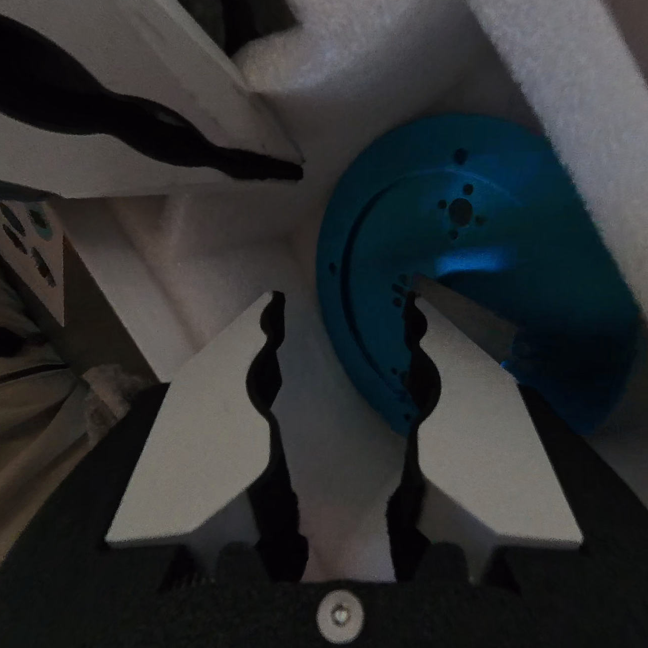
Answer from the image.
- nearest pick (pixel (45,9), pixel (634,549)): pixel (634,549)
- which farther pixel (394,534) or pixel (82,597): pixel (394,534)
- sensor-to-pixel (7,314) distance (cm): 47
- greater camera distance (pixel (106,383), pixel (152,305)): pixel (106,383)
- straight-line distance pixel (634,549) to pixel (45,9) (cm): 14
